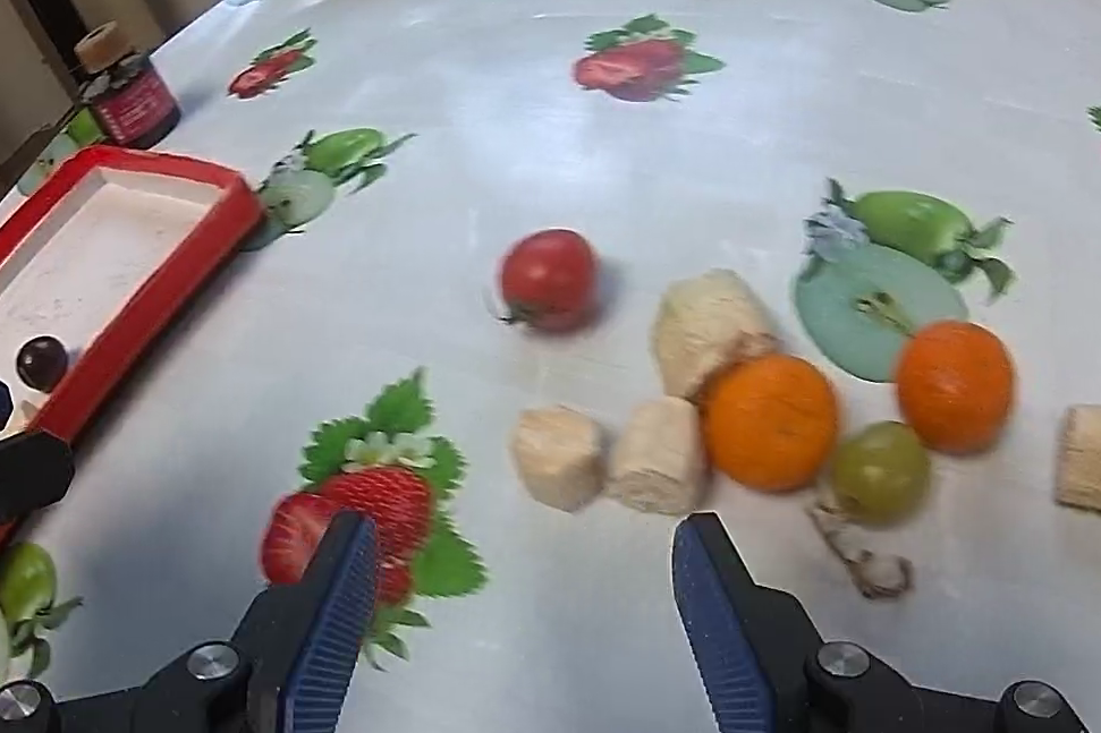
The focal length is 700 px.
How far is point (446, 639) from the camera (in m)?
0.175
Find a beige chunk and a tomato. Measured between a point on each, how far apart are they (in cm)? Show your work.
Beige chunk: pixel (658, 459), depth ≈ 16.9 cm
Tomato: pixel (550, 270), depth ≈ 21.4 cm
Difference in the image plane ≈ 5.7 cm
Depth difference = 21.4 − 16.9 = 4.5 cm
Total distance = √(difference in the image plane² + depth difference²) = √(5.7² + 4.5²) = 7.3 cm
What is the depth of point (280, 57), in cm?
45.2
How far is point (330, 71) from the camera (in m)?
0.406
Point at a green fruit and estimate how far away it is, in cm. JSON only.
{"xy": [878, 469], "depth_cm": 15.4}
